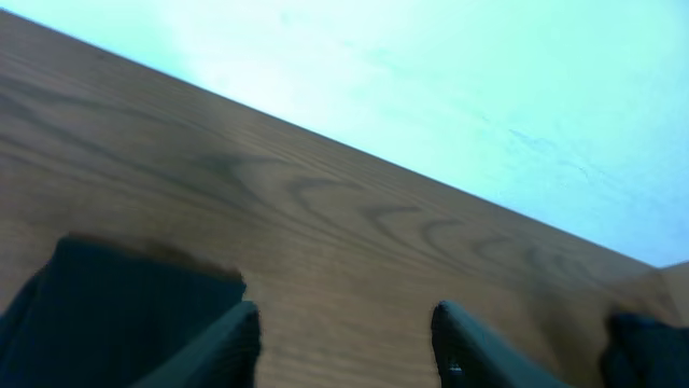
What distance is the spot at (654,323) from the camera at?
0.621 metres
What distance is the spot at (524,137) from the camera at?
0.486 metres
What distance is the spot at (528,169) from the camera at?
0.547 metres
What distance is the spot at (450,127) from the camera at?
0.474 metres
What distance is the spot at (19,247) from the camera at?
0.267 metres
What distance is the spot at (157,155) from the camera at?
0.355 metres
